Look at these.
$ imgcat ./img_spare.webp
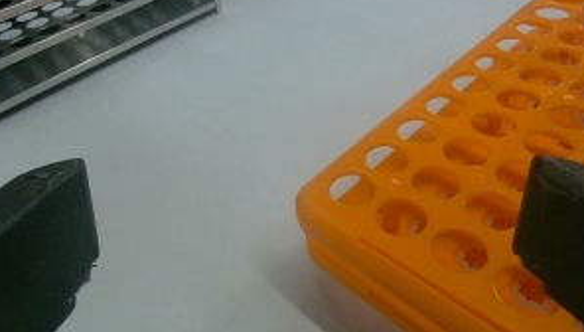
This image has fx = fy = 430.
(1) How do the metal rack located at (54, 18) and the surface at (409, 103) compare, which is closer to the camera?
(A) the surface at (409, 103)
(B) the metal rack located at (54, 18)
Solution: (A)
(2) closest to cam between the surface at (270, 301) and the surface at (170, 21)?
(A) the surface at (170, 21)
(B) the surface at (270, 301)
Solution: (B)
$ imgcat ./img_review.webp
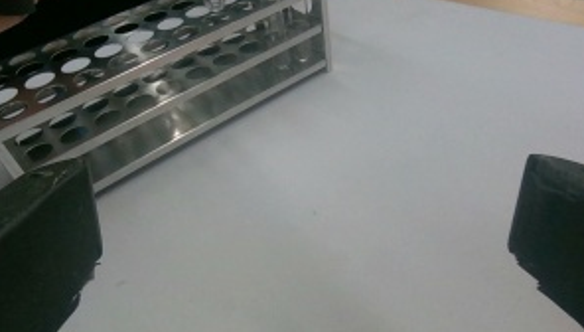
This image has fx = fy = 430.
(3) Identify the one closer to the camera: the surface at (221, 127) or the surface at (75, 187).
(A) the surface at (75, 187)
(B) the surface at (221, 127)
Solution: (A)
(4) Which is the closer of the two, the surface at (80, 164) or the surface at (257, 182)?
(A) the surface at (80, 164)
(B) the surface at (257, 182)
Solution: (A)
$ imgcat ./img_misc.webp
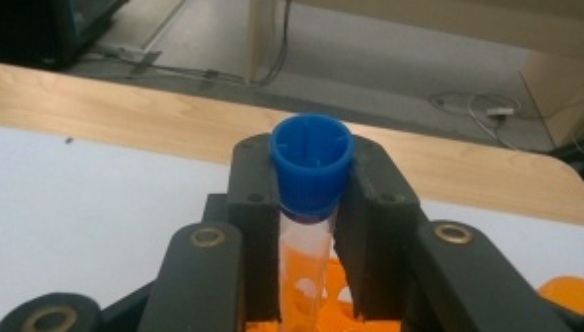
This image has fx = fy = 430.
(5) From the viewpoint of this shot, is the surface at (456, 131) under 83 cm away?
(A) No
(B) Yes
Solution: (A)
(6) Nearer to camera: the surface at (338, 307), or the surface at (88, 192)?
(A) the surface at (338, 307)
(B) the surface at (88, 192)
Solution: (A)
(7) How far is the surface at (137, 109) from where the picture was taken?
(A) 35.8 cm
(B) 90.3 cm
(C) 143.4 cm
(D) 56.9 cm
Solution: (A)
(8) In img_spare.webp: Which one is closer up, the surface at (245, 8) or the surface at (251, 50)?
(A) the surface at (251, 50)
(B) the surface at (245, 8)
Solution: (A)
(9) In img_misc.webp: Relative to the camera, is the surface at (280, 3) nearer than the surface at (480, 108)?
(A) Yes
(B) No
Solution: (A)
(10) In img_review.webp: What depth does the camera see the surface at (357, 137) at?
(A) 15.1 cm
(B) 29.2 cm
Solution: (B)
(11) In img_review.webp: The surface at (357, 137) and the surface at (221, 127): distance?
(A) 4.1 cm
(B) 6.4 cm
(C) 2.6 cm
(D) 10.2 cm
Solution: (D)
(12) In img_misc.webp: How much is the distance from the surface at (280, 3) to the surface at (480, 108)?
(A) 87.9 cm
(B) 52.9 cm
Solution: (A)
